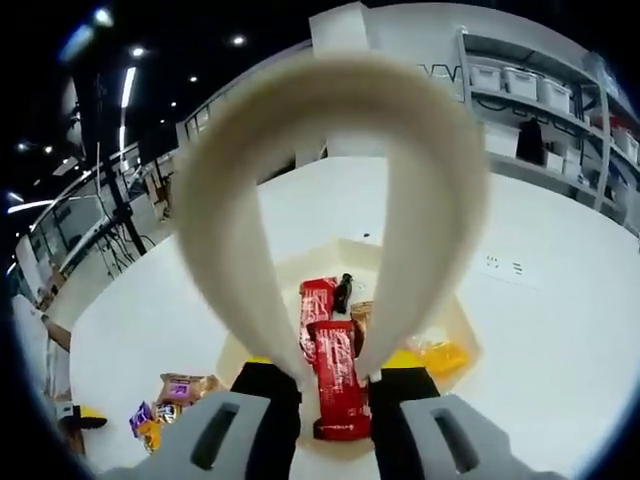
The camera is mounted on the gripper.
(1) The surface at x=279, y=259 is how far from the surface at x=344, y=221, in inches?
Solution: 5 in
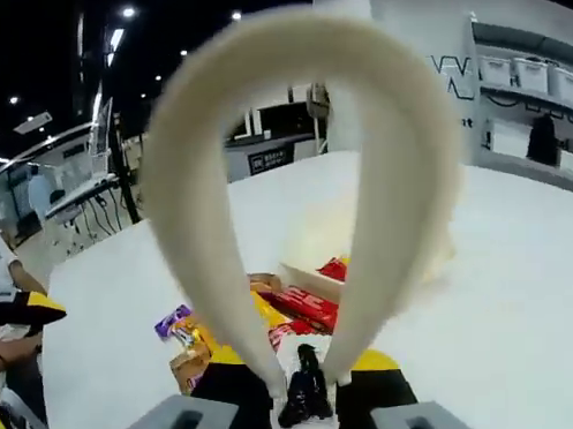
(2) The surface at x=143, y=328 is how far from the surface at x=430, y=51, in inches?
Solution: 114 in
